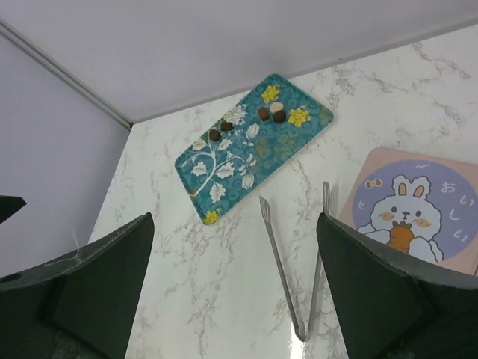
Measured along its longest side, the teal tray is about 15 inches.
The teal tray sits 29 inches from the camera.
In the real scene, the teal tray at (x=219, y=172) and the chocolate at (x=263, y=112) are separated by 7 inches, point to point.
